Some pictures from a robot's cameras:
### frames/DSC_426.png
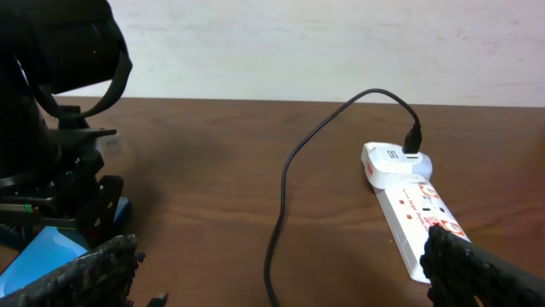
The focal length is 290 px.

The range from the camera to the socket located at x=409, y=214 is 30 cm.
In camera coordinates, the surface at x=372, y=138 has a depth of 47 cm.
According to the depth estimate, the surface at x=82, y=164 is 23 cm from the camera.
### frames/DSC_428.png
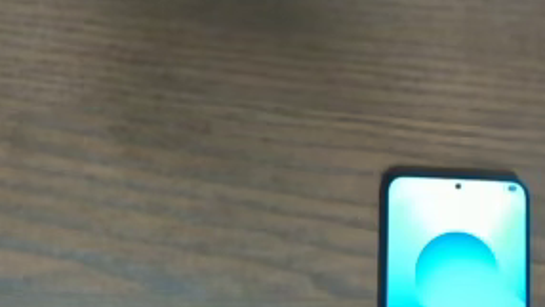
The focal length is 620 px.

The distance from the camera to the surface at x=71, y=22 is 30 cm.
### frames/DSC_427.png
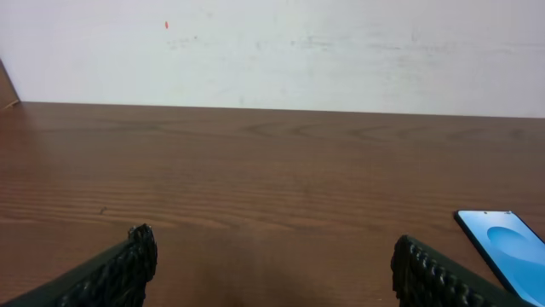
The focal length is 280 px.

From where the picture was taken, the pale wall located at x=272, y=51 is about 55 cm away.
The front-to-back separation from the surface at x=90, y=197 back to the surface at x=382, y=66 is 21 cm.
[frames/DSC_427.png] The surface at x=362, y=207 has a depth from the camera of 36 cm.
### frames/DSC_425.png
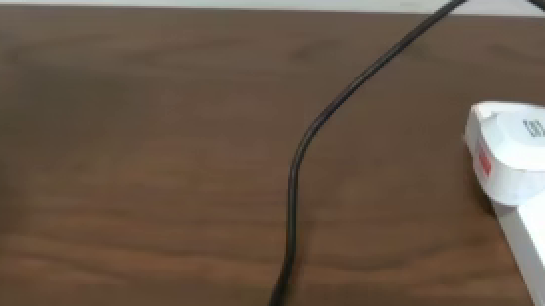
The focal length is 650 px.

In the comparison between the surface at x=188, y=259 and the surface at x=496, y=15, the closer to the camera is the surface at x=188, y=259.
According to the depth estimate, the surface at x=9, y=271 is 33 cm from the camera.
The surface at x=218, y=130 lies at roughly 43 cm from the camera.
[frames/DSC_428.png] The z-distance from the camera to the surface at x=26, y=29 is 30 cm.
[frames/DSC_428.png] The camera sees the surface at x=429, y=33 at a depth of 34 cm.
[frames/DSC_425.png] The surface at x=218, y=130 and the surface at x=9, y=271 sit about 16 cm from each other.
